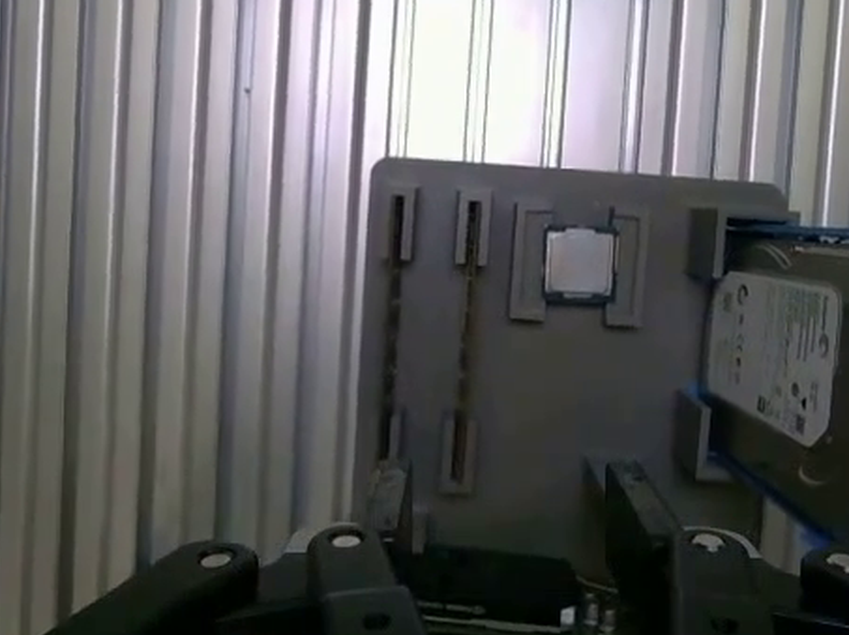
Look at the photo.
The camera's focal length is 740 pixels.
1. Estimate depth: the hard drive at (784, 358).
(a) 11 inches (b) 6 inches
a
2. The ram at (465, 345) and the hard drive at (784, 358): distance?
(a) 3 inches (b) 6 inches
b
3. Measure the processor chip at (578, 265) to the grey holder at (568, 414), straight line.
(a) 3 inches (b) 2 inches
a
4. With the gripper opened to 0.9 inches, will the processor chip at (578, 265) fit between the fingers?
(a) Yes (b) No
b
